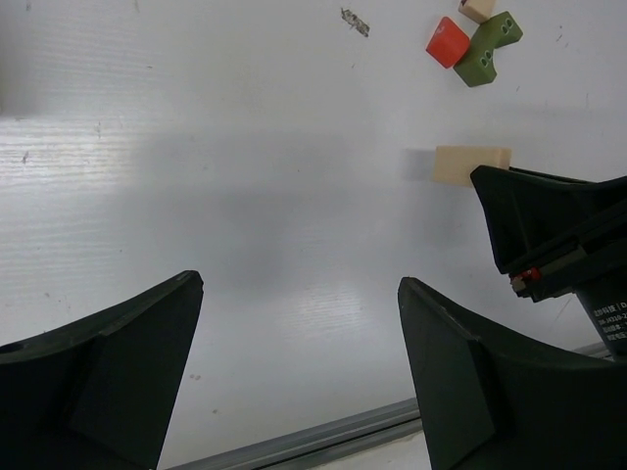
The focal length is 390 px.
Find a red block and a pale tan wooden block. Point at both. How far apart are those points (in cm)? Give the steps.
Red block: at (449, 43), depth: about 35.4 cm
Pale tan wooden block: at (456, 162), depth: about 29.6 cm
Difference across the image: about 12.3 cm
Depth difference = 35.4 - 29.6 = 5.8 cm
Distance = sqrt(difference across the image^2 + depth difference^2) = sqrt(12.3^2 + 5.8^2) = 13.6 cm
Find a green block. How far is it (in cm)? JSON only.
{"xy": [500, 31], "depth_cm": 35.7}
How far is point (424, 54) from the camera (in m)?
0.364
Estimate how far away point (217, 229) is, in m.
0.318
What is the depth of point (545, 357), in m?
0.070
